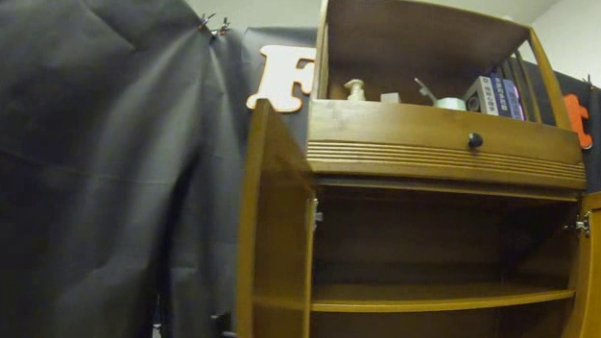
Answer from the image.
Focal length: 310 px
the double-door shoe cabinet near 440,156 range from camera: 45.2 cm.
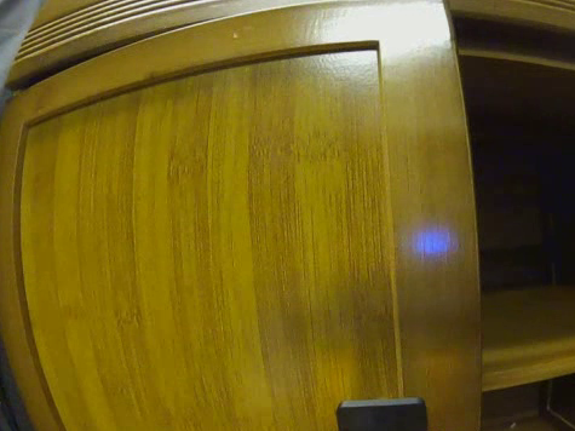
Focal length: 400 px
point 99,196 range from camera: 18.5 cm.
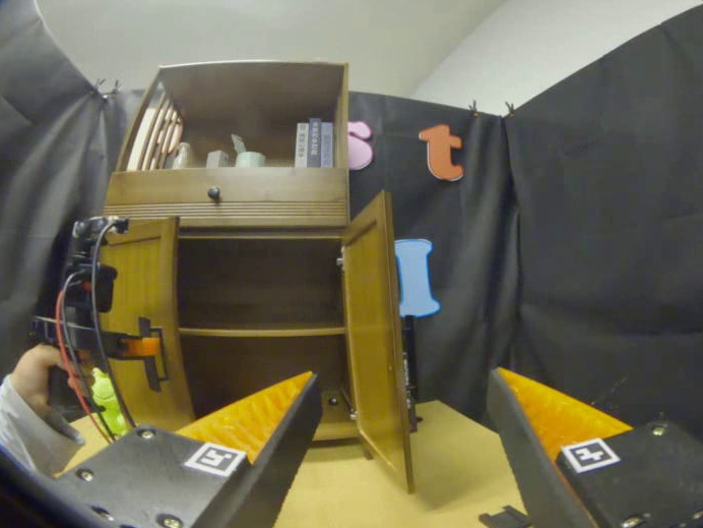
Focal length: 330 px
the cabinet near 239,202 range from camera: 62.4 cm.
